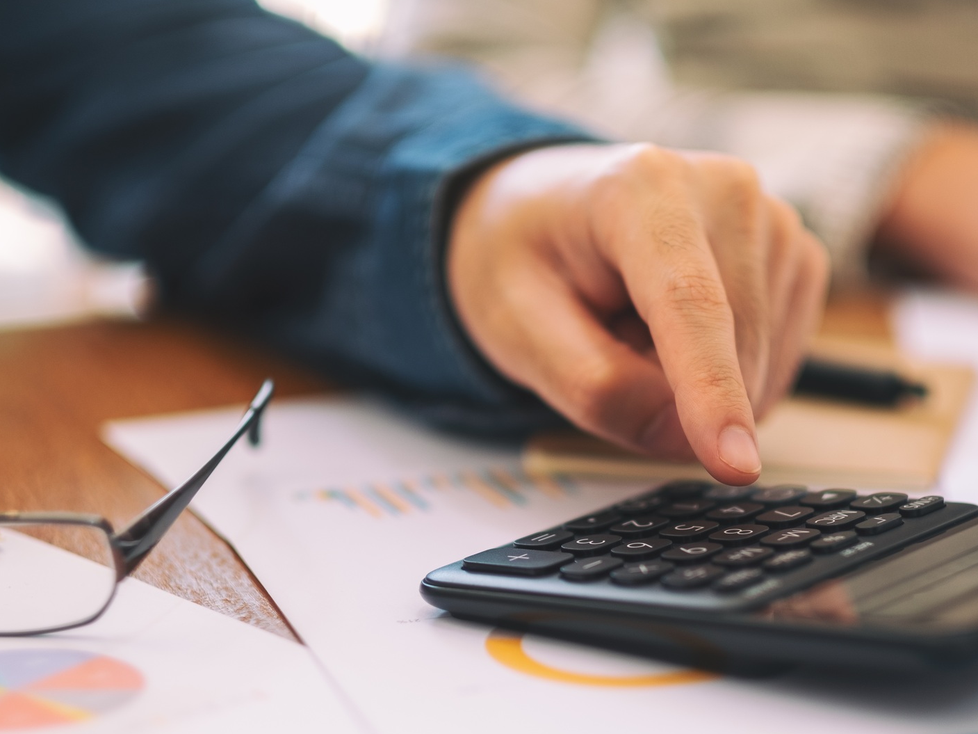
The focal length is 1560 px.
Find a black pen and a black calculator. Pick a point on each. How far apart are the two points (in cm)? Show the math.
Black pen: at (855, 383), depth ≈ 44.9 cm
Black calculator: at (812, 577), depth ≈ 27.3 cm
Gap across the image ≈ 5.3 cm
Depth gap = 44.9 − 27.3 = 17.6 cm
Total distance = √(gap across the image² + depth gap²) = √(5.3² + 17.6²) = 18.4 cm
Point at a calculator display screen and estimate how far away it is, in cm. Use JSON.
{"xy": [941, 578], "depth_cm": 26.9}
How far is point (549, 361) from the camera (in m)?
0.362
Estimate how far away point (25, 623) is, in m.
0.288
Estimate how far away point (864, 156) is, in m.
0.626
